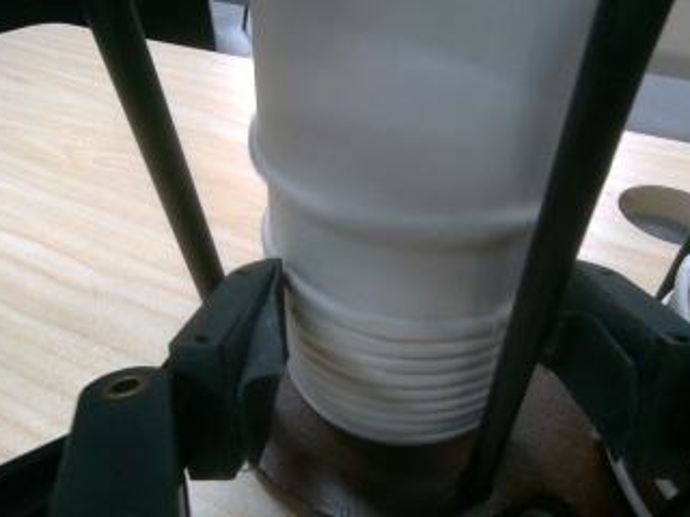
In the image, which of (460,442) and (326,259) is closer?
(326,259)

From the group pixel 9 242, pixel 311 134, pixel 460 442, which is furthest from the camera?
pixel 9 242

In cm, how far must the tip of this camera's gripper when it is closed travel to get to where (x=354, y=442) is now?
4.5

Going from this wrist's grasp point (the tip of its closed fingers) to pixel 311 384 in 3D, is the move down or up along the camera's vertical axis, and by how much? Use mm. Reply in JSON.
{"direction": "down", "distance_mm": 23}

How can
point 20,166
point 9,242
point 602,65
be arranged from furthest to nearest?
point 20,166
point 9,242
point 602,65

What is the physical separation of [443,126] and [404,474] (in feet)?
0.297

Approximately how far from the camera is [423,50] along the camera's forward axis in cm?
5.5

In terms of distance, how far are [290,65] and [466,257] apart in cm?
3.9

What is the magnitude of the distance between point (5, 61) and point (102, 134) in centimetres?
17.6

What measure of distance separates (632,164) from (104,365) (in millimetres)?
267

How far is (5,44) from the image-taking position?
1.362 ft

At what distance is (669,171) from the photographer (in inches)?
9.45

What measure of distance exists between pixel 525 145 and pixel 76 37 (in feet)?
1.581

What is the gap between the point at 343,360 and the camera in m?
0.093

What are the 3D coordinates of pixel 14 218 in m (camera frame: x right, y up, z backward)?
(-0.152, 0.018, -0.225)

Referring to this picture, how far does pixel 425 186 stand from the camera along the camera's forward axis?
0.066 m

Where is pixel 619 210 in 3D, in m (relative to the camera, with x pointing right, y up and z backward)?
(0.132, 0.023, -0.216)

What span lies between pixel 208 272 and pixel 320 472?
63mm

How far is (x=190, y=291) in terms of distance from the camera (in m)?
0.185

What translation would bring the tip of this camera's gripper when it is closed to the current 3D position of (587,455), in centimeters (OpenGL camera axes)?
(4.6, -4.4, -0.4)

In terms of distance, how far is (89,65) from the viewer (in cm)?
37.4

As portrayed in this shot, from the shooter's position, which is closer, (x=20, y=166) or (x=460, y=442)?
(x=460, y=442)

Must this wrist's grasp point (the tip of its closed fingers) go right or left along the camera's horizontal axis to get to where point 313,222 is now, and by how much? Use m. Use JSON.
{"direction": "left", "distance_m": 0.022}

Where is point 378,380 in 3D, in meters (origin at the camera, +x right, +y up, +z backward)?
(0.007, -0.024, -0.092)

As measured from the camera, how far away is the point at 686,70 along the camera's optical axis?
1.122 meters

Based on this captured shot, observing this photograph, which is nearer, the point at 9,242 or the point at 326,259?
the point at 326,259

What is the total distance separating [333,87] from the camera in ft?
0.205
